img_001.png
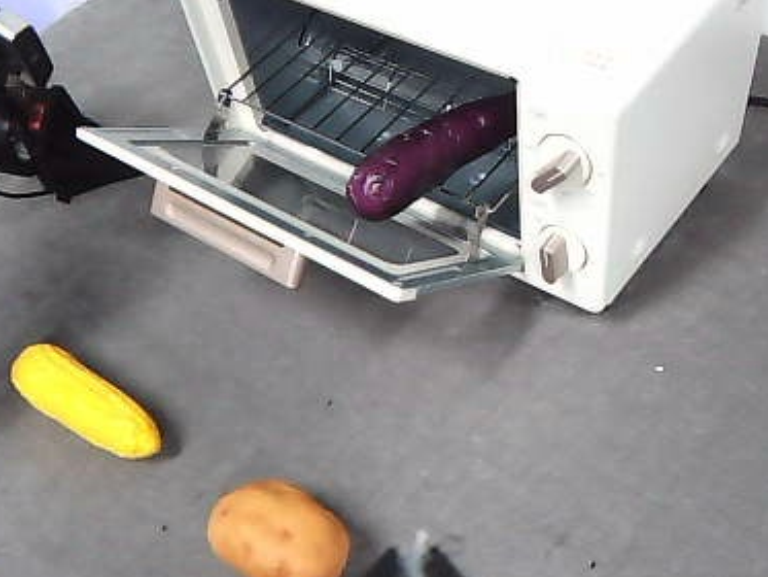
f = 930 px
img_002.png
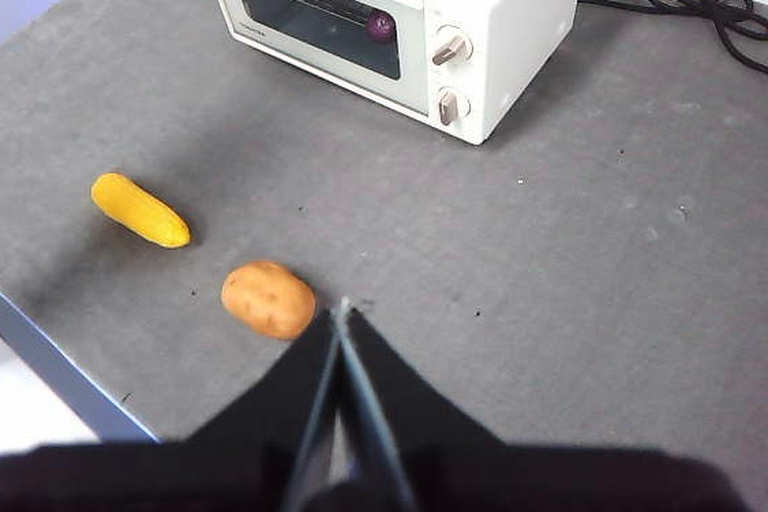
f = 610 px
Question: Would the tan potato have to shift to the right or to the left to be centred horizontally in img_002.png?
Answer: right

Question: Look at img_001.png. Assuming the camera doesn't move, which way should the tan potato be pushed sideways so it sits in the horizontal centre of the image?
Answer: right

